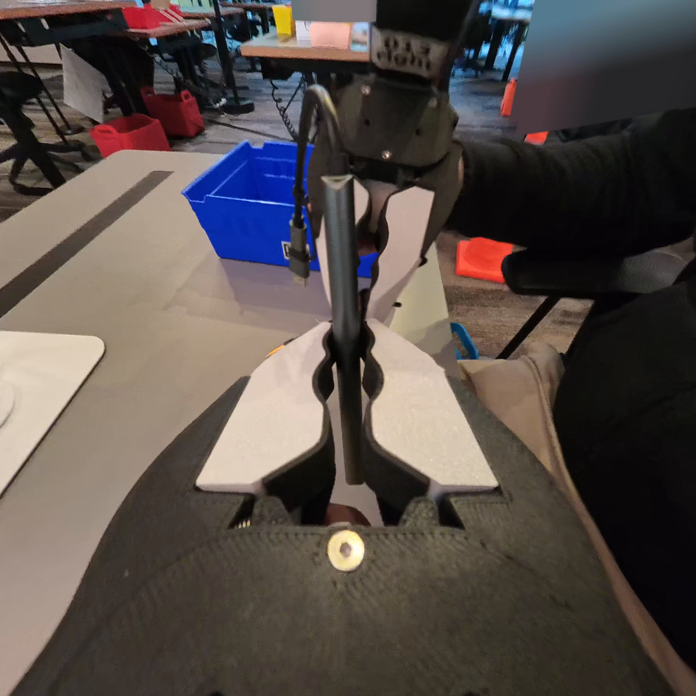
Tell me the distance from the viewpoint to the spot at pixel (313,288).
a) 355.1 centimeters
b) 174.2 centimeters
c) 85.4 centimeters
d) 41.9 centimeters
d
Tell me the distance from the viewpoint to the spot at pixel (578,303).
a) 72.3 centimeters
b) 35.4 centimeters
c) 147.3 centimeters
c
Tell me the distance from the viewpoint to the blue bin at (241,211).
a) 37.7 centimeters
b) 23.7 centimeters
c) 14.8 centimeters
a
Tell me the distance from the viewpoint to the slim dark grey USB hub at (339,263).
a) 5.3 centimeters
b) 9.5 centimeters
b
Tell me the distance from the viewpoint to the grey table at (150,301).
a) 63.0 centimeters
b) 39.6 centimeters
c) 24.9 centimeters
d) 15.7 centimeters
b
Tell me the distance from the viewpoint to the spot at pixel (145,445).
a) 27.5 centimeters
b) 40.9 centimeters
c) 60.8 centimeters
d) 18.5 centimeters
a
